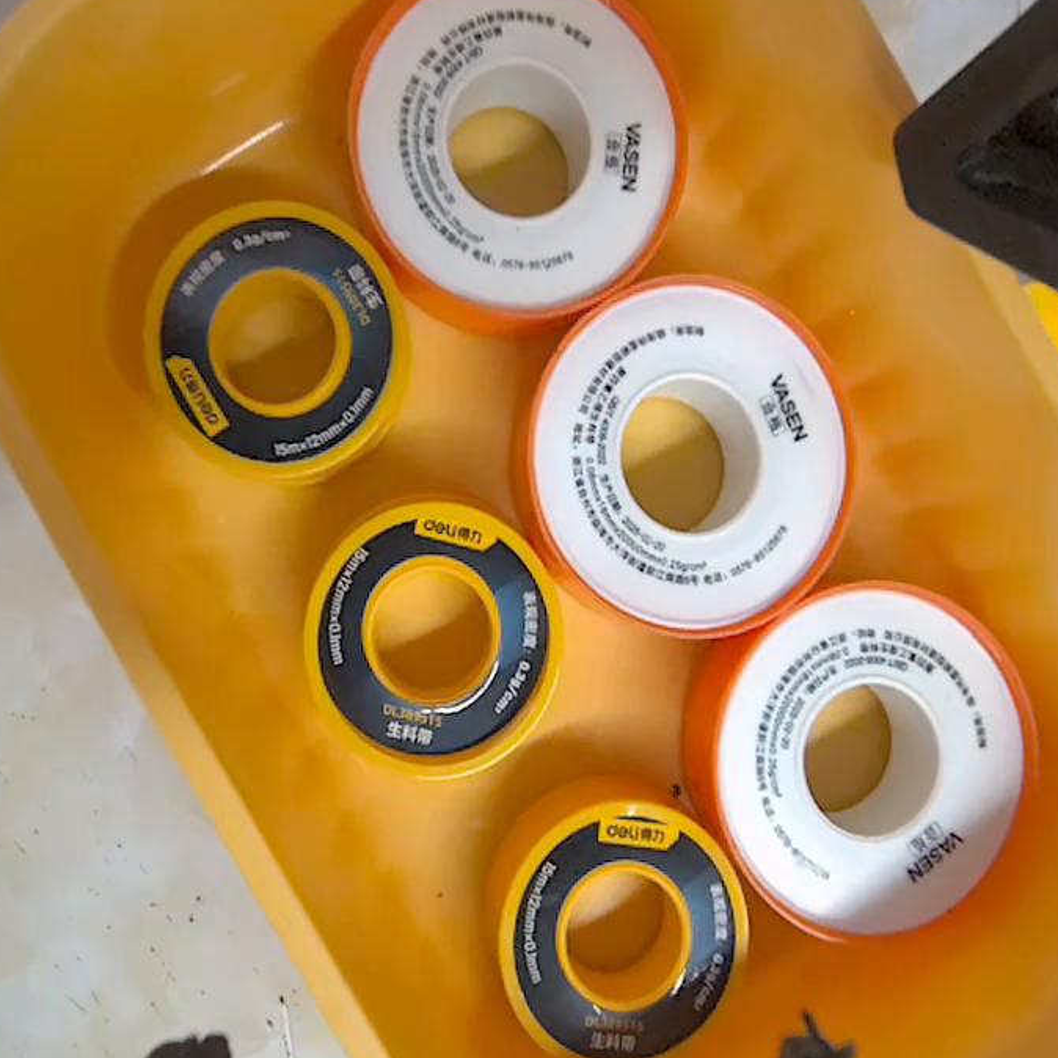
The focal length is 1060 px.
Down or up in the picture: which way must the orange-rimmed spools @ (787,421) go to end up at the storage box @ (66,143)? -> up
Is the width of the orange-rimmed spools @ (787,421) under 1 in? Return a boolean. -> false
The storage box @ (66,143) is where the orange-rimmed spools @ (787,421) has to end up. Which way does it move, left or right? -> left
